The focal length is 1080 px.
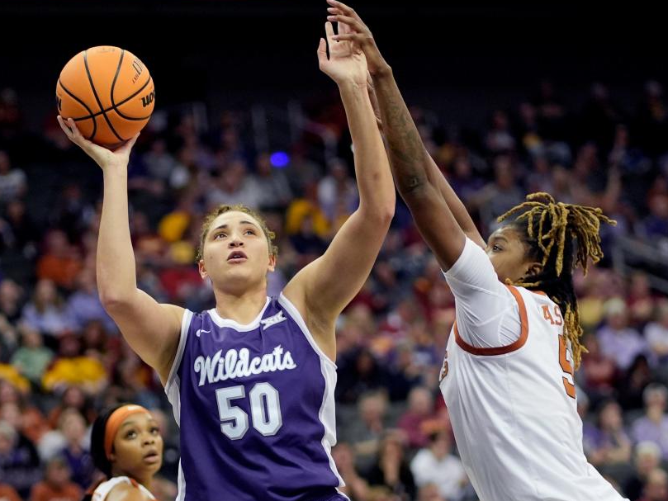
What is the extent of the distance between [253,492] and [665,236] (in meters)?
12.7

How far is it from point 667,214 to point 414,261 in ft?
13.9

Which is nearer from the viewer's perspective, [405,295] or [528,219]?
[528,219]

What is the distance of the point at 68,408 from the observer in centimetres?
904

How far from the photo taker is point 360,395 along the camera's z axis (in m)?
10.6

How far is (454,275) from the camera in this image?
355 cm

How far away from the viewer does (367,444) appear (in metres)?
9.97

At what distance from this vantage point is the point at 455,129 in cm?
1797

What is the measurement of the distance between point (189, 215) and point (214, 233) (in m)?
9.39

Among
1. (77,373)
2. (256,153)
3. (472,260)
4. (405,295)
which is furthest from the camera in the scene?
(256,153)

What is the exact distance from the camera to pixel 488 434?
3.60 m

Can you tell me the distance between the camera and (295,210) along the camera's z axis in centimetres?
1366

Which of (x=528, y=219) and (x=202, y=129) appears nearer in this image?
(x=528, y=219)

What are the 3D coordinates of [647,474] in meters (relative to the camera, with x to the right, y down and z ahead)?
(2.81, 2.01, 9.75)

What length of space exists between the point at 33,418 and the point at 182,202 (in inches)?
186

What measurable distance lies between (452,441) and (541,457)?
6.87 meters

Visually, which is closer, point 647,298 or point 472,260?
point 472,260

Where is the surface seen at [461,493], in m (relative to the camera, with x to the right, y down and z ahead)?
(1.14, 2.17, 9.69)

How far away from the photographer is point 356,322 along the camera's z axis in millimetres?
11652

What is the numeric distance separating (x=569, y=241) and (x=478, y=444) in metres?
0.88

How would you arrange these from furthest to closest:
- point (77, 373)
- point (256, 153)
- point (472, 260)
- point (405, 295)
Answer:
point (256, 153) → point (405, 295) → point (77, 373) → point (472, 260)

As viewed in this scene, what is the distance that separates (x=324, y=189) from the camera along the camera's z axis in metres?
14.2

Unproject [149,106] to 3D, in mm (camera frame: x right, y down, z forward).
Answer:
(-674, -523, 3933)
